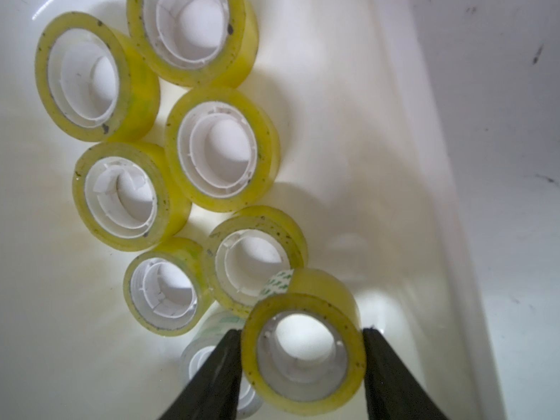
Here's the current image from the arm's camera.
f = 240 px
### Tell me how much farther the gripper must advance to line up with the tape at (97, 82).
6.2 centimetres

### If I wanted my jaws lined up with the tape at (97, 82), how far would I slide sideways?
left 9.7 centimetres

